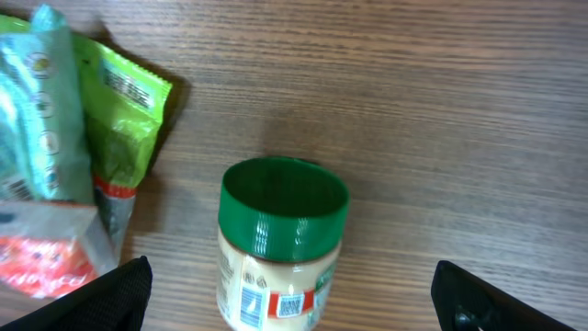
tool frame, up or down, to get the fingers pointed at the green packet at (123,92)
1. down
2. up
2

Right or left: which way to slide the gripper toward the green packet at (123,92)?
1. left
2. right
1

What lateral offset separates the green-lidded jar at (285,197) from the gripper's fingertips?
0.3 cm left

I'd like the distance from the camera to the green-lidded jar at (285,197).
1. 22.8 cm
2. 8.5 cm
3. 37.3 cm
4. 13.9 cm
4

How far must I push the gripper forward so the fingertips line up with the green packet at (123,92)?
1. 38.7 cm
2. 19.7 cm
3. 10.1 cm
3

